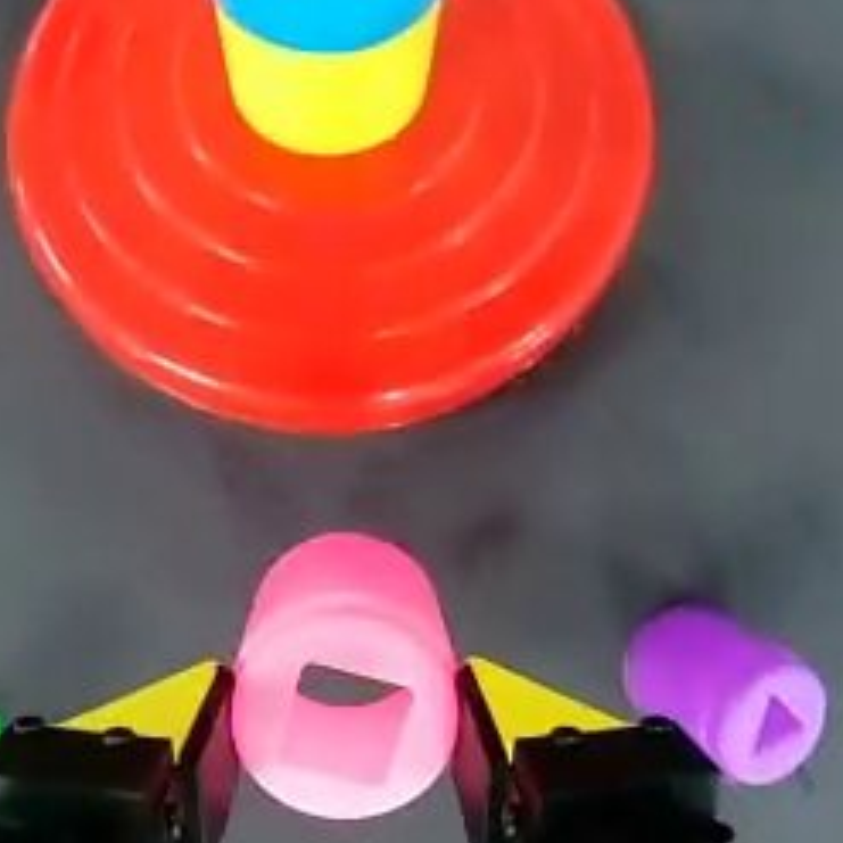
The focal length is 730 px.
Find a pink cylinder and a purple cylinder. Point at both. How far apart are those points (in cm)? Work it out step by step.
Pink cylinder: pixel (346, 602), depth ≈ 10.0 cm
Purple cylinder: pixel (738, 691), depth ≈ 13.0 cm
Difference across the image ≈ 8.7 cm
Depth difference = 13.0 - 10.0 = 3.0 cm
Distance = sqrt(difference across the image^2 + depth difference^2) = sqrt(8.7^2 + 3.0^2) = 9.2 cm
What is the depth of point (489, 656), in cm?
17.9
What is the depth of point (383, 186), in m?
0.160
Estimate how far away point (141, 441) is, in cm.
17.8
